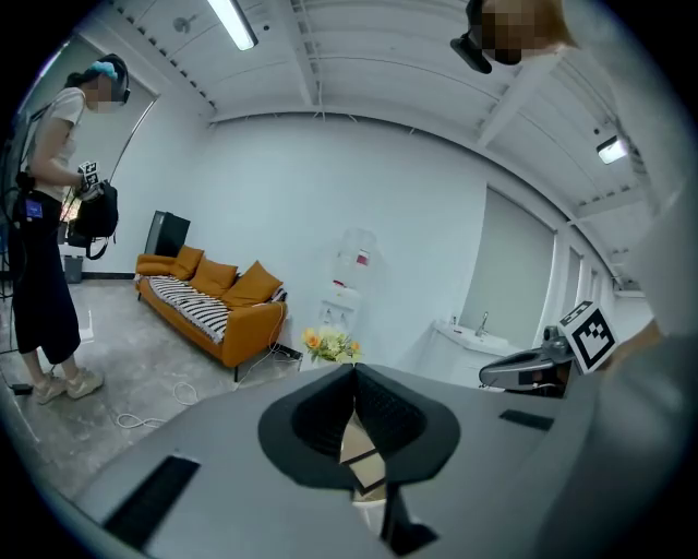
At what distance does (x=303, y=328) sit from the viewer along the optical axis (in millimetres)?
1519

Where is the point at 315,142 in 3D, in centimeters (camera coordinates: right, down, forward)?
(-41.5, -154.6, 149.0)

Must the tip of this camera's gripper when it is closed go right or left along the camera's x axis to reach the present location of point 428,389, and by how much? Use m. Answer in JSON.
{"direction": "right", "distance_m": 0.031}

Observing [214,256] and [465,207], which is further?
[214,256]

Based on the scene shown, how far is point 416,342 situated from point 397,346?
18.0 cm

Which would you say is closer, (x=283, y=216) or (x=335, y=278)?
(x=335, y=278)

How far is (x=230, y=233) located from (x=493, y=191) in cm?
310.4

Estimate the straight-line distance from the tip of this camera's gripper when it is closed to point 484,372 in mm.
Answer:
212

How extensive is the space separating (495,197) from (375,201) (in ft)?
4.967

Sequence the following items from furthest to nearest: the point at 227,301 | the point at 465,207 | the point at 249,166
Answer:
the point at 249,166, the point at 465,207, the point at 227,301

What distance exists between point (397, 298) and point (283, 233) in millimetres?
1260

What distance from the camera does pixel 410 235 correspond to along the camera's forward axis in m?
1.438

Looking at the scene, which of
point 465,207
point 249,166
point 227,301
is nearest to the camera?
point 227,301

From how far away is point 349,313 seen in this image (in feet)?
3.855

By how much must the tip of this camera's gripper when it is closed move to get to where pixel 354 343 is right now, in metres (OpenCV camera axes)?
(-0.002, 0.153, 0.424)

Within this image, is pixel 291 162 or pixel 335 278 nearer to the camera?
pixel 335 278

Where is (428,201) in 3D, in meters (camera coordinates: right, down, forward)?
(0.719, -0.774, 1.420)

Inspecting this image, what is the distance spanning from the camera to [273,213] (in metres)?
1.528

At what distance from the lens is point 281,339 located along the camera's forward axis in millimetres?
1536

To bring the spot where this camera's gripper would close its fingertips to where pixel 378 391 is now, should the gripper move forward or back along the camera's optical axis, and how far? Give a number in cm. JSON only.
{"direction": "back", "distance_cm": 2.8}

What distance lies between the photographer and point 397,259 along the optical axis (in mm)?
1450

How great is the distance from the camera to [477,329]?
1521 mm

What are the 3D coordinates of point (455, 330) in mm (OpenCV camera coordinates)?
(905, 430, 1303)

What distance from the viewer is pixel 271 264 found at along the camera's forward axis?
1.531 meters

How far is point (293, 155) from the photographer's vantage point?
4.948ft

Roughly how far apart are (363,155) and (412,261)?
1.196 metres

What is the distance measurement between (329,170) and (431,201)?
3.445 ft
